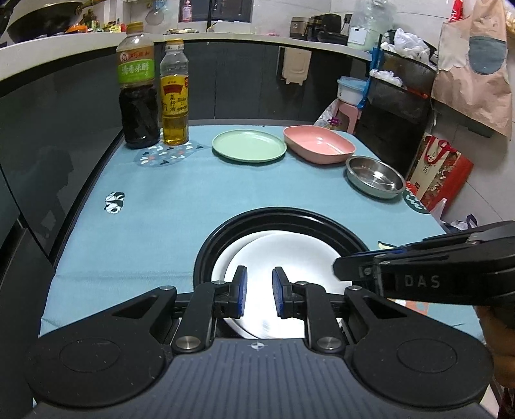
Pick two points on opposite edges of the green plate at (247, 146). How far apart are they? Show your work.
True size: about 14.7 cm
Opposite edges: (212, 145), (286, 147)
Size in pixels = sqrt((286 - 212)^2 + (147 - 145)^2) = 74 px
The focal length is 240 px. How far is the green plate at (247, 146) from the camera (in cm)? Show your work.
Distance = focal length * true size / size in pixels = 240 * 14.7 / 74 = 47.7 cm
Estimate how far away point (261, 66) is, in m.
1.484
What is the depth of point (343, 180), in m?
0.412
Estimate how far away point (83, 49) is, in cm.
33.6
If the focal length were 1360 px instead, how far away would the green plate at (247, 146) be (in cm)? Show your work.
Distance = focal length * true size / size in pixels = 1360 * 14.7 / 74 = 270.2 cm
